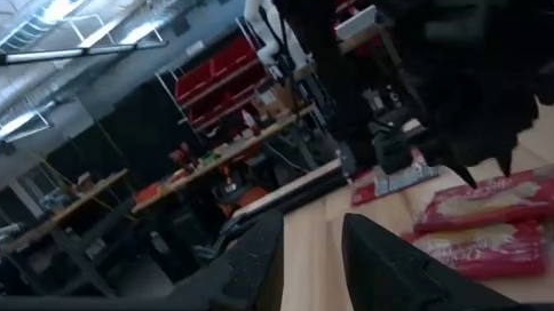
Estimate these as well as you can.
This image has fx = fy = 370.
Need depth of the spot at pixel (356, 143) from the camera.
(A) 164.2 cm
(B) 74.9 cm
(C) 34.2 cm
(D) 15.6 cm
B
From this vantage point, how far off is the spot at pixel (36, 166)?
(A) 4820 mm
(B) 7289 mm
A
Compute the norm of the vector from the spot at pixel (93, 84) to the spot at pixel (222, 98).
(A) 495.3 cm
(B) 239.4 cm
B
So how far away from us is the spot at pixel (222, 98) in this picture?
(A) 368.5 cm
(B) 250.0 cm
A
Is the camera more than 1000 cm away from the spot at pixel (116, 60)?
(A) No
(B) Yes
A
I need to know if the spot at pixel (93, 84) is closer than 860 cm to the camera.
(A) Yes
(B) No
A
